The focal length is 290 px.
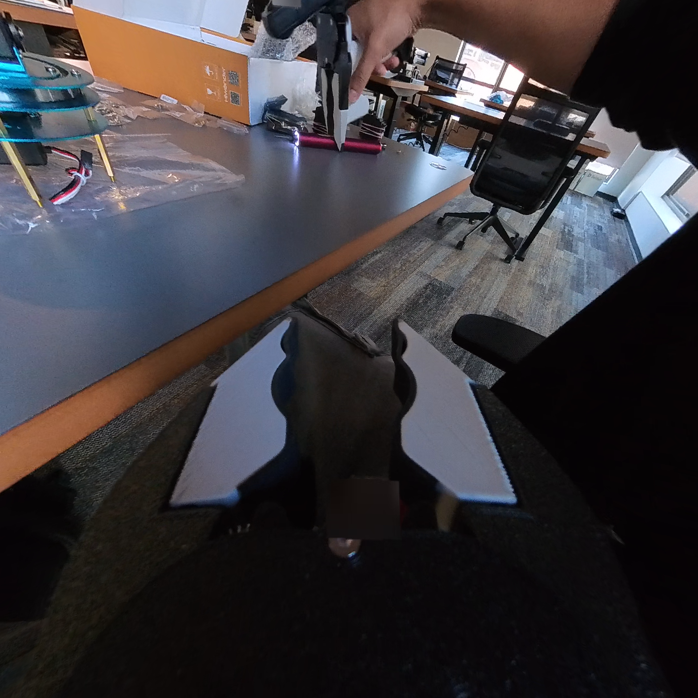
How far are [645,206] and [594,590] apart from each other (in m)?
5.31

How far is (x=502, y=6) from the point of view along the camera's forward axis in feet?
1.08

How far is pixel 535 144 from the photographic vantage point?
1780 millimetres

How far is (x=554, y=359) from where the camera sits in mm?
245

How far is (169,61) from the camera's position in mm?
463

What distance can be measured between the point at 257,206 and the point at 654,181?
226.01 inches

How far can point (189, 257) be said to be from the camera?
221 millimetres

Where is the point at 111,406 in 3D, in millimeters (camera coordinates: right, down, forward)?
(-126, 31, 155)

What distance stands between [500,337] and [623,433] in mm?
210

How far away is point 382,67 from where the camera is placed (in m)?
0.45

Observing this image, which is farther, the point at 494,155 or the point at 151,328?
the point at 494,155

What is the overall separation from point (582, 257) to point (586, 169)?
125.68 inches

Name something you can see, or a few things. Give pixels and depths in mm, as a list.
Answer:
- table [189,245]: 231 mm
- black office chair [529,170]: 1863 mm
- screwdriver [358,145]: 521 mm

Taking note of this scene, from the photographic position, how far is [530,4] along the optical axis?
12.44 inches

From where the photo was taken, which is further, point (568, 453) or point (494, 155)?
point (494, 155)

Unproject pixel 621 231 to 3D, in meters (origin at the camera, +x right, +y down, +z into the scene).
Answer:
(3.273, -1.407, 3.513)

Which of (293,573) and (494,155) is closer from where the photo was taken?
(293,573)

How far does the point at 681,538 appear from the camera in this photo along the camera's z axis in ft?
0.49
